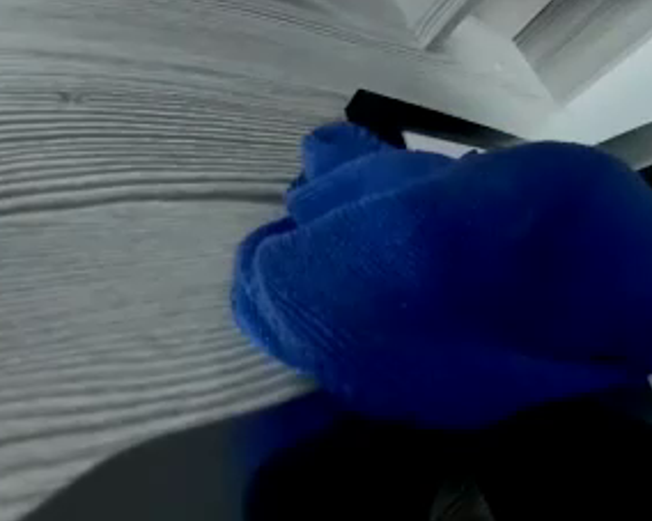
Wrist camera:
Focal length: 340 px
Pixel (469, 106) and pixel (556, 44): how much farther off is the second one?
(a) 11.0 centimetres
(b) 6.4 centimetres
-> a
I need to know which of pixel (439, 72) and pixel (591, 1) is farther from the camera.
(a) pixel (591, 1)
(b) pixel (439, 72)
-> a
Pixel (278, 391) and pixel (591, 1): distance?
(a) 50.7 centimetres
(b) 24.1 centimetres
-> a
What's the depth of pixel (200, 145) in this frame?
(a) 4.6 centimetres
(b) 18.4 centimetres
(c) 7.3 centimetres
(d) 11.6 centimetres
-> d
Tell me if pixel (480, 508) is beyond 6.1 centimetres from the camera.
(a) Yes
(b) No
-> a
